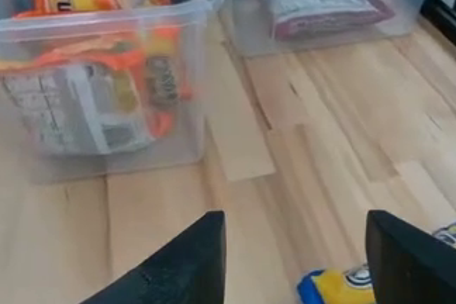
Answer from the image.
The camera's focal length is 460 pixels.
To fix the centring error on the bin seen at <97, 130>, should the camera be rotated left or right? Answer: Left.
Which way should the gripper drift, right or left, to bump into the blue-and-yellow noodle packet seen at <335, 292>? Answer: Right.
